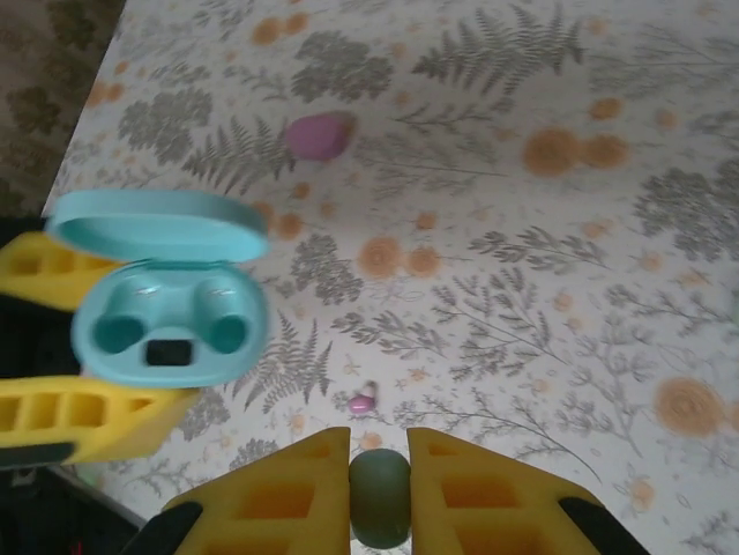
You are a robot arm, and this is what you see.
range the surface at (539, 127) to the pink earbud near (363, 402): 28.3 cm
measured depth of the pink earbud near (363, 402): 38.4 cm
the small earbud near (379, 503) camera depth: 8.2 cm
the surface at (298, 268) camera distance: 44.6 cm
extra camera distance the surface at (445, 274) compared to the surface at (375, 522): 31.0 cm
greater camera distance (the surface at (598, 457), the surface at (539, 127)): The surface at (539, 127)
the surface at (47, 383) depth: 13.5 cm
